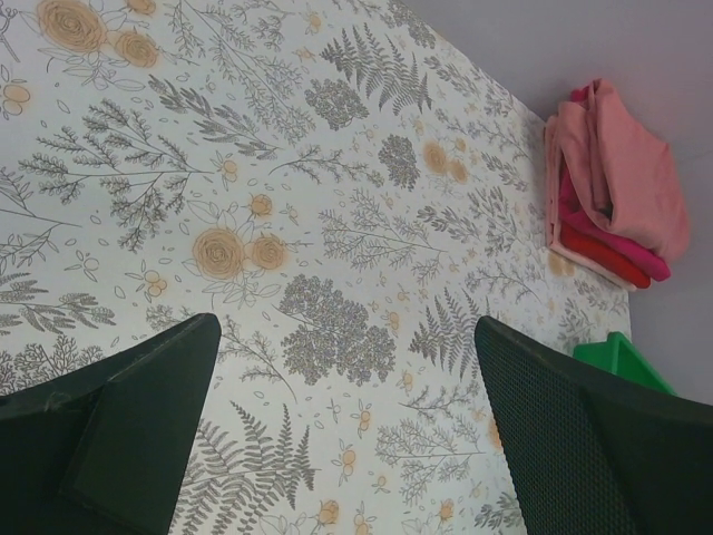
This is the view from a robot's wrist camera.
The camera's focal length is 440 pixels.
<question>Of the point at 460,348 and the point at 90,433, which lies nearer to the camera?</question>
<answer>The point at 90,433, I think.</answer>
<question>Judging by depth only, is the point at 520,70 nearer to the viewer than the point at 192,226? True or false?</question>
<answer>False.</answer>
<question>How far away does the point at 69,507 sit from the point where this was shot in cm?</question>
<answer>7.3 cm.</answer>
